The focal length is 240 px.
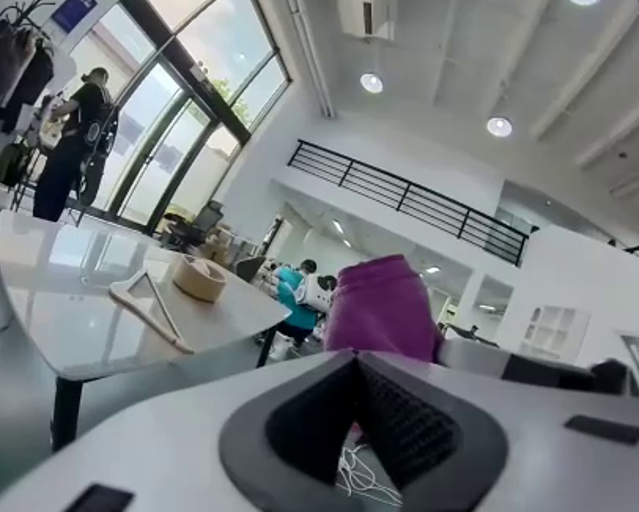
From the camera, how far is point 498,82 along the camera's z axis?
3.457 meters

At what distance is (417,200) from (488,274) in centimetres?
235.6

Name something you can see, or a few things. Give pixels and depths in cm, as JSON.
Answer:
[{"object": "cloth", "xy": [380, 307], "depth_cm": 13.4}]

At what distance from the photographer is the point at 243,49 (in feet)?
11.524

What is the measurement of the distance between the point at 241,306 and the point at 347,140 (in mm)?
5889

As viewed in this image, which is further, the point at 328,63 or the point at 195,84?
the point at 328,63

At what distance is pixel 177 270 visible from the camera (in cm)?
84.8

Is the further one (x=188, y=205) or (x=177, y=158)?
(x=188, y=205)

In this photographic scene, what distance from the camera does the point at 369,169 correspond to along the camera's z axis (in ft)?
18.156

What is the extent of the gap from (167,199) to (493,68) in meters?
7.078

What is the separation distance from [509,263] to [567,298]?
2188 mm

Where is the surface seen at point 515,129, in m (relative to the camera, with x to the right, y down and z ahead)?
(5.135, -3.293, 4.507)

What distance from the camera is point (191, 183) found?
430.1cm

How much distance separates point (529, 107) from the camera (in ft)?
12.087

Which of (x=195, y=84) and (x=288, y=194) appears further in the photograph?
(x=288, y=194)

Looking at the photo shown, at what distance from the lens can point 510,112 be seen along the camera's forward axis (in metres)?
4.135

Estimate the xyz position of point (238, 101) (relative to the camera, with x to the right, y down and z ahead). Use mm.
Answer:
(-1747, -3117, 4250)

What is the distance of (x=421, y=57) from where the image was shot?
3.971 meters
